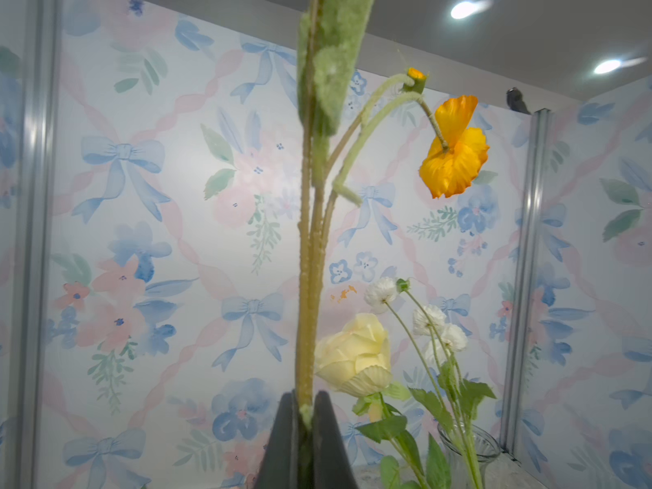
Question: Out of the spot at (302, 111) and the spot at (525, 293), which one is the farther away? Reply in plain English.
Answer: The spot at (525, 293) is deeper.

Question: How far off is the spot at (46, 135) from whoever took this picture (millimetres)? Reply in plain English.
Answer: 447 mm, roughly.

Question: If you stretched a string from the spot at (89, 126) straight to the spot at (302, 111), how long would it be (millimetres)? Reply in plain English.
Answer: Straight line: 624 mm.

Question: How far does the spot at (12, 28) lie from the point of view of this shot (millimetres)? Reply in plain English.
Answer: It's 393 mm away.

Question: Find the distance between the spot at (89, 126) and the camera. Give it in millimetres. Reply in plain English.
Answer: It's about 485 mm away.

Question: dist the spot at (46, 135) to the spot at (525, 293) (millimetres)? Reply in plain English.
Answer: Approximately 1215 mm.

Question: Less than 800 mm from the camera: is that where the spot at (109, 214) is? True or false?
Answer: true

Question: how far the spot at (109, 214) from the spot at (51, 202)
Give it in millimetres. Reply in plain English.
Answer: Just about 93 mm.

